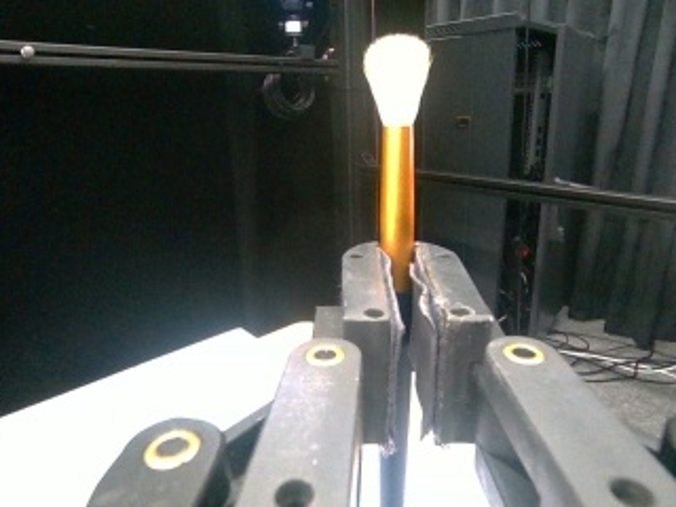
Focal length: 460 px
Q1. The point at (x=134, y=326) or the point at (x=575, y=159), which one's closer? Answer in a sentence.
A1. From the camera's viewpoint, the closer of the point at (x=575, y=159) and the point at (x=134, y=326) is the point at (x=134, y=326).

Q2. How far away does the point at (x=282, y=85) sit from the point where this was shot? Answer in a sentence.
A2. By my estimate, the point at (x=282, y=85) is 1.28 m from the camera.

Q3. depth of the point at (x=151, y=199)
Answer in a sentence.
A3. The point at (x=151, y=199) appears at a camera distance of 1.12 m.

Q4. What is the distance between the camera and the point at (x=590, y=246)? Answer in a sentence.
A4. The point at (x=590, y=246) sits 1.84 m from the camera.

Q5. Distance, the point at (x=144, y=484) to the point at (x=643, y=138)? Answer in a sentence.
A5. The distance separating the point at (x=144, y=484) and the point at (x=643, y=138) is roughly 1.97 m.

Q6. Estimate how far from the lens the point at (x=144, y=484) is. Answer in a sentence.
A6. In this image, the depth of the point at (x=144, y=484) is roughly 0.05 m.

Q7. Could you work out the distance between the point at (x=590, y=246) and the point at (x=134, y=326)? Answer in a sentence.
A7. The straight-line distance between the point at (x=590, y=246) and the point at (x=134, y=326) is 1.70 m.

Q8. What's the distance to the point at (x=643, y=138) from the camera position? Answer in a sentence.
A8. The range from the camera to the point at (x=643, y=138) is 1.60 m.

